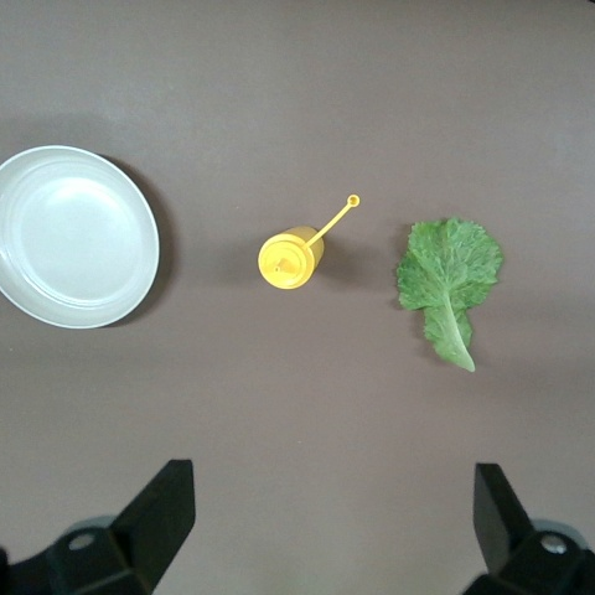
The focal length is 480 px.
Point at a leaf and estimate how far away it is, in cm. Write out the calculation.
Pixel: (448, 269)
Edges: (430, 340), (462, 221)
Size in pixels = sqrt((462 - 430)^2 + (340 - 221)^2) = 123 px
Physical size ≈ 13.9 cm
Depth = focal length * physical size / size in pixels = 480 * 13.9 / 123 = 54.2 cm
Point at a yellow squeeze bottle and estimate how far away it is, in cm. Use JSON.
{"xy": [290, 254], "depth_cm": 39.6}
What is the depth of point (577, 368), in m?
0.580
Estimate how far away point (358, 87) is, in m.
0.510
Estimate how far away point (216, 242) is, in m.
0.544
